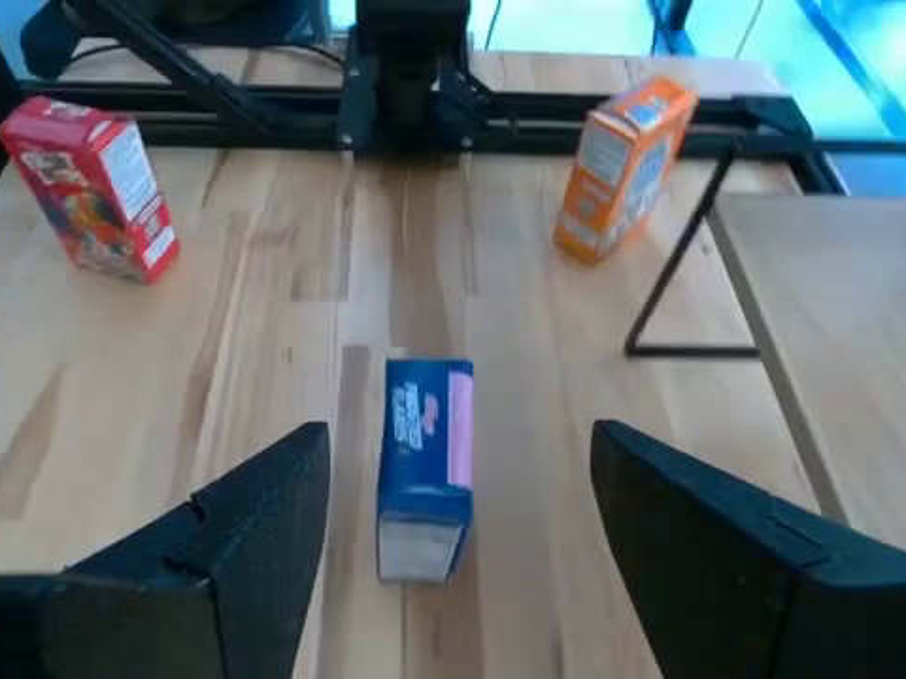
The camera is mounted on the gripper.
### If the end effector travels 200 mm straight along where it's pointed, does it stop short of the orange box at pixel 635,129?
yes

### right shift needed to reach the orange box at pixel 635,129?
yes

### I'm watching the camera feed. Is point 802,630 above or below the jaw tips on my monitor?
below

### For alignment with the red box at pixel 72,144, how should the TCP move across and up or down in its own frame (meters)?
left 0.220 m and up 0.037 m

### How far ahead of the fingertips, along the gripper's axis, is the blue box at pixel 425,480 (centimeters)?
11.9 cm

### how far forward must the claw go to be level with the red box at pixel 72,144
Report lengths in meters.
0.299 m

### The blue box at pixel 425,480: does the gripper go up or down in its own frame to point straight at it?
down

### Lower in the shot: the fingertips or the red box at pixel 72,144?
the fingertips

